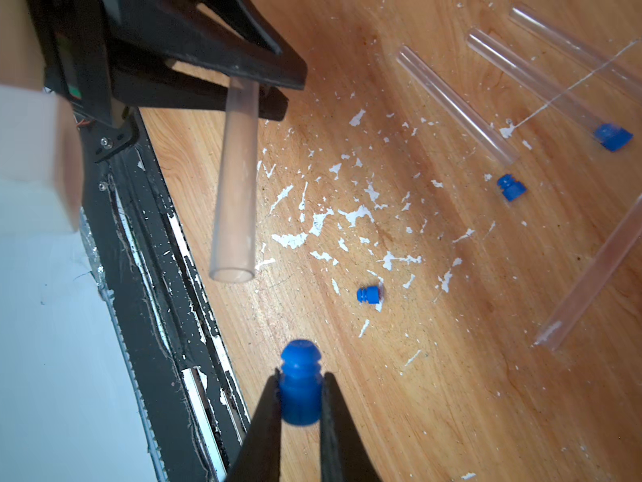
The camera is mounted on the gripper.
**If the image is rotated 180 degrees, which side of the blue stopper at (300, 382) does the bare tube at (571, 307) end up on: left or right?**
left

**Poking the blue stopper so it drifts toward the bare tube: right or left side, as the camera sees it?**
left

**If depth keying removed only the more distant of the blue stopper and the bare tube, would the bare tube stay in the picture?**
no

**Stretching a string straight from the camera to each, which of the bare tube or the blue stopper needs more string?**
the bare tube

